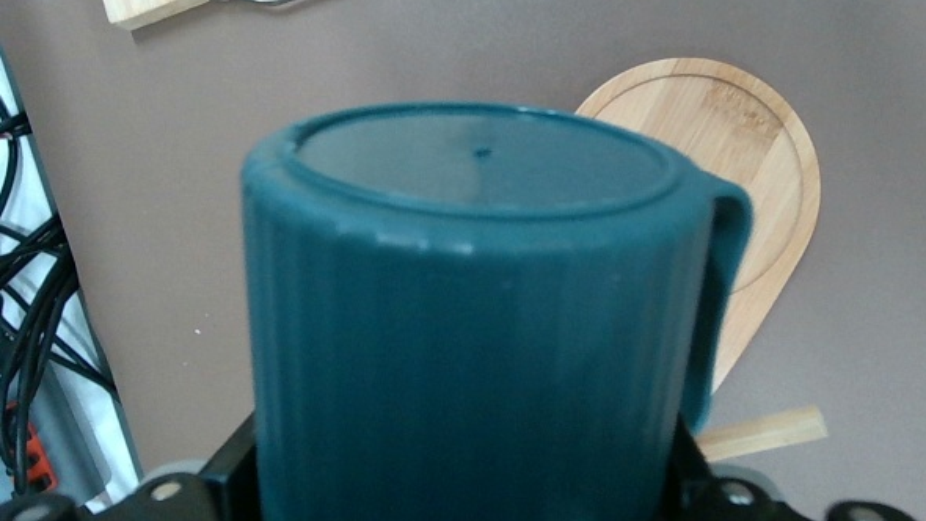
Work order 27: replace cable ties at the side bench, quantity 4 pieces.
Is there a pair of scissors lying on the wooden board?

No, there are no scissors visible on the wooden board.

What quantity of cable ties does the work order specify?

The work order specifies 4 pieces.

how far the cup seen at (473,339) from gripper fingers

9.5 cm.

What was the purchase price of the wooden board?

Cannot be determined from the photo

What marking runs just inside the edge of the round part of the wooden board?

A circular groove

